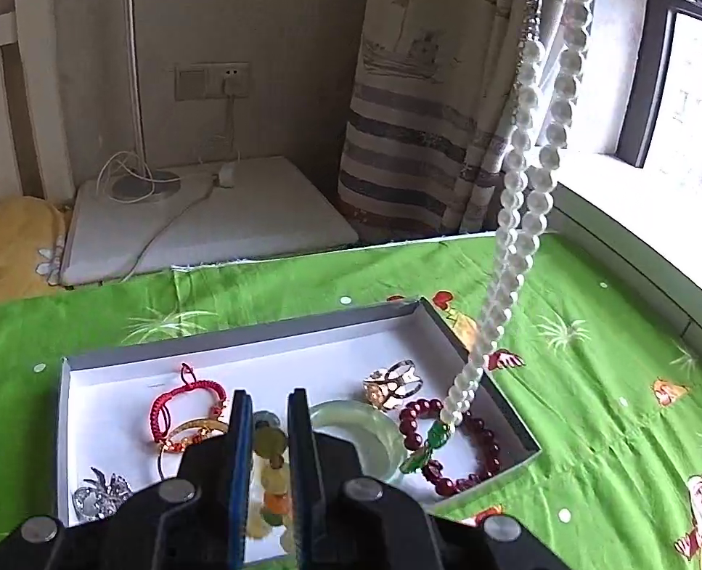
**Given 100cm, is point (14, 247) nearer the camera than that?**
yes

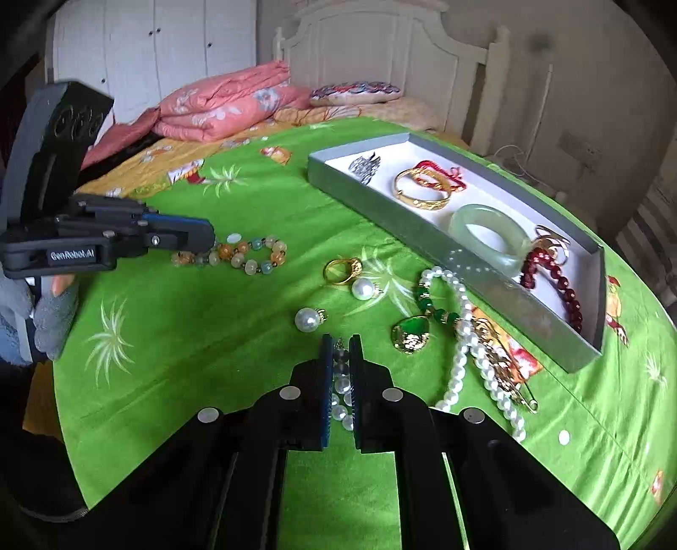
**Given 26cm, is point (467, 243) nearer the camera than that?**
yes

